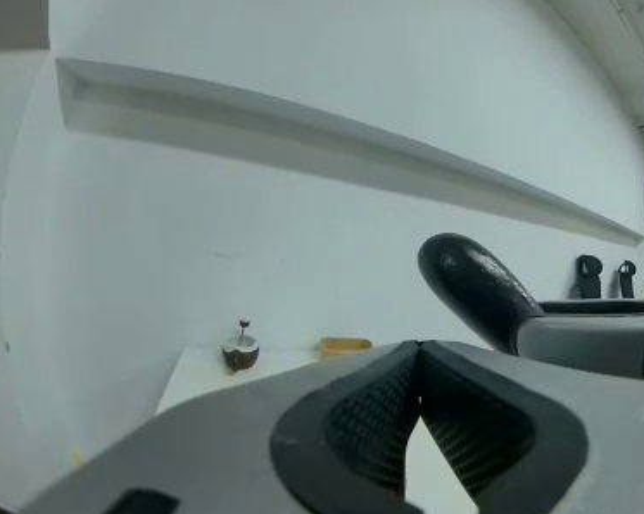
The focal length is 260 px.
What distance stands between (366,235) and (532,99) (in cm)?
132.3

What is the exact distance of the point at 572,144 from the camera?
3.679 feet

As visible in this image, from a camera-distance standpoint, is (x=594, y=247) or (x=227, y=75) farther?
(x=594, y=247)

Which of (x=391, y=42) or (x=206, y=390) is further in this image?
(x=391, y=42)

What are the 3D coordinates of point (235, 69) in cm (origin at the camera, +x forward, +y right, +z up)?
(71.0, -30.3, 55.0)

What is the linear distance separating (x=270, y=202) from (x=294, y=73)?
43.6 centimetres

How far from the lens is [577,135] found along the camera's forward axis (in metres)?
1.14

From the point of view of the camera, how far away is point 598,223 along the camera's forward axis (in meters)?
1.39

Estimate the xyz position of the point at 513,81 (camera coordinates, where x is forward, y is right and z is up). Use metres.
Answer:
(0.965, 0.999, 0.975)

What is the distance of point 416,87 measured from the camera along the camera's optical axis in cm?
83.8

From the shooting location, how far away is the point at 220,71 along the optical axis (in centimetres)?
70.1

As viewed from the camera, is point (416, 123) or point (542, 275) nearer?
point (416, 123)

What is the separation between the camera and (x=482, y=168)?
942 mm

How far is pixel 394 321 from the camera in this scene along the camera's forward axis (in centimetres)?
104.2

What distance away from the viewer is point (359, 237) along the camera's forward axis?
98.9 cm

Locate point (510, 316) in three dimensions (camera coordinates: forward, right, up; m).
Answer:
(0.112, 0.095, -0.035)

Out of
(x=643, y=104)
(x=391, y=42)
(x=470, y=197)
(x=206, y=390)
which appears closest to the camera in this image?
(x=206, y=390)

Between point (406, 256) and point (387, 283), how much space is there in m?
0.14

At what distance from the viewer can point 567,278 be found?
4.350 ft

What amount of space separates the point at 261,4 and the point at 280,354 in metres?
1.20

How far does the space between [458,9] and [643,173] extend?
368.1cm

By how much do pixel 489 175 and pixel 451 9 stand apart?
3.019 feet

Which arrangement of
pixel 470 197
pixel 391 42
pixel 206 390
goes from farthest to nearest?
pixel 470 197, pixel 391 42, pixel 206 390
